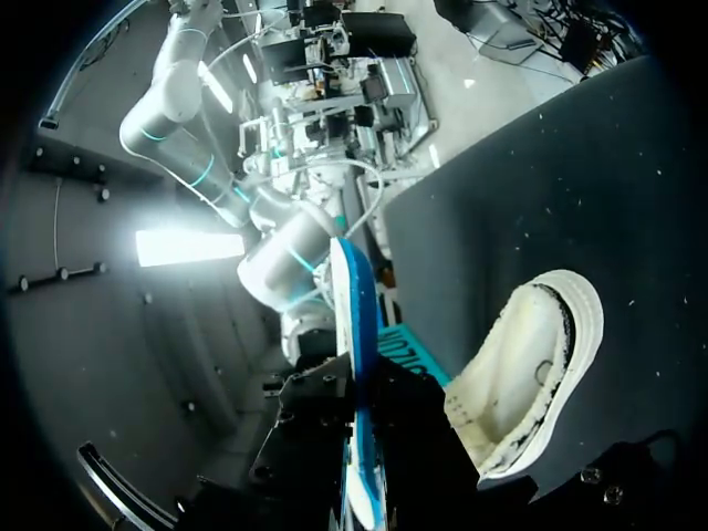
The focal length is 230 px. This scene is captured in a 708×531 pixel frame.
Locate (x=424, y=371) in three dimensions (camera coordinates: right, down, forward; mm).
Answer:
(134, 209, 448)

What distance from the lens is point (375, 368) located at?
92mm

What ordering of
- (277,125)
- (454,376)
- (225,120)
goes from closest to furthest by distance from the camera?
1. (454,376)
2. (277,125)
3. (225,120)

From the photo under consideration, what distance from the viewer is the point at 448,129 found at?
131.4cm

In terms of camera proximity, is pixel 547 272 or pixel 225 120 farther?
pixel 225 120

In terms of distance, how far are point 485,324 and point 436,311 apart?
6.55 inches

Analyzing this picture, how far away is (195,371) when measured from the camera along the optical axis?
2.466 m

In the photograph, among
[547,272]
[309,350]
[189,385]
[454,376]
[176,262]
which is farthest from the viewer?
[189,385]

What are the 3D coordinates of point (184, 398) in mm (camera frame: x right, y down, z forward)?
(-2306, 1666, 2065)

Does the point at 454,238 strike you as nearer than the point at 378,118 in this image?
Yes

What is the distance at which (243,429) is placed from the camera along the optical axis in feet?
9.554

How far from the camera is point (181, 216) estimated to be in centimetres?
257.8

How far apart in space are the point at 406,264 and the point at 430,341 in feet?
0.641

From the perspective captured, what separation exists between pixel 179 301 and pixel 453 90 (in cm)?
368.6

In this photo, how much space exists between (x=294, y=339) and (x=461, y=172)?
0.977ft

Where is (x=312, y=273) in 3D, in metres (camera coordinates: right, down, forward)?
(-0.074, 0.003, 0.357)

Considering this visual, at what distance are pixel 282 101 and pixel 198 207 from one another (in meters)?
2.499

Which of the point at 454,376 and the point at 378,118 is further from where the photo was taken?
the point at 378,118

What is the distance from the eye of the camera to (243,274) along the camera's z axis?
34.5 cm

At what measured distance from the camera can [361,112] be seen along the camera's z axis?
195.2 cm

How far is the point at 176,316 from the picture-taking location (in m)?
2.338

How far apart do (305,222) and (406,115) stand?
1.943 meters

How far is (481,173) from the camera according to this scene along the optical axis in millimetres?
204
